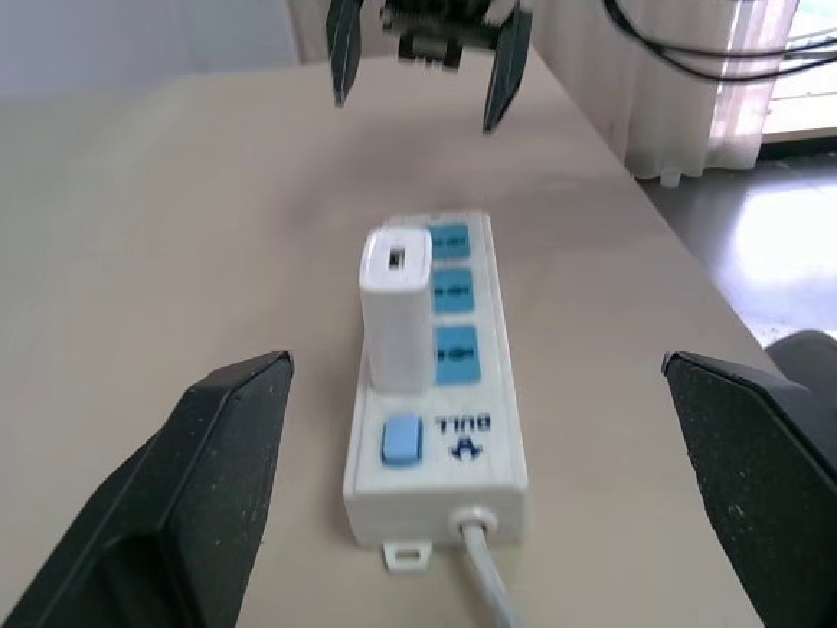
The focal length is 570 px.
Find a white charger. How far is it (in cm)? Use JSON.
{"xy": [395, 307], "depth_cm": 18.2}
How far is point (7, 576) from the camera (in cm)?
20.4
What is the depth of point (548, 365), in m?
0.25
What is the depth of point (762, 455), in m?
0.07
